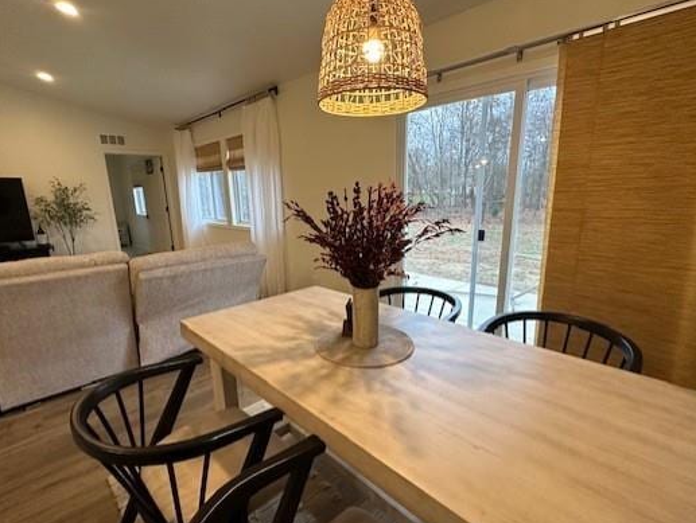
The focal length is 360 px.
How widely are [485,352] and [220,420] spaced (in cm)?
93

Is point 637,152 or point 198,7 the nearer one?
point 637,152

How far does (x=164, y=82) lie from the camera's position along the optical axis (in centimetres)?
421

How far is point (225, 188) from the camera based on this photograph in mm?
5497

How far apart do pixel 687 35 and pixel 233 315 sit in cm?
230

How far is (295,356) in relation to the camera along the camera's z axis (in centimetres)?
115

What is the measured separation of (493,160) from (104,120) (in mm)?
5834

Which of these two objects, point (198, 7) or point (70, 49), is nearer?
point (198, 7)

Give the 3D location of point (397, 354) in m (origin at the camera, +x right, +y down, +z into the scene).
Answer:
(0.16, 0.30, 1.15)

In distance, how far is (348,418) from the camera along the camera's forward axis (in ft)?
2.73

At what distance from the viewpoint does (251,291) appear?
2903 millimetres

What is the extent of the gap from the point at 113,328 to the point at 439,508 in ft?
7.92

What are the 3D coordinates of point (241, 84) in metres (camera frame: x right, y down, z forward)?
(-1.19, -1.97, 4.09)

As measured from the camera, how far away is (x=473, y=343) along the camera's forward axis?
4.03ft

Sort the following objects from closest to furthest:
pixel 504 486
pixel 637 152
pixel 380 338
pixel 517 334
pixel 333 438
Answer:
pixel 504 486 → pixel 333 438 → pixel 380 338 → pixel 637 152 → pixel 517 334

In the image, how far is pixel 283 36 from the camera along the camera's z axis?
9.82ft

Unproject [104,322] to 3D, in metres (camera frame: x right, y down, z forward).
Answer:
(-1.55, 0.39, 2.27)

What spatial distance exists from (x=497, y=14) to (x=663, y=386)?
7.35 ft

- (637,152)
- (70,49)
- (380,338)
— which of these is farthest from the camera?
(70,49)

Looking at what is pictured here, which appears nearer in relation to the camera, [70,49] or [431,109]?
[431,109]

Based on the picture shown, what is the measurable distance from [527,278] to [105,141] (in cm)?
619

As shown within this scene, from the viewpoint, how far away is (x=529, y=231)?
2.36 metres

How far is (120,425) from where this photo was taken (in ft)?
6.47
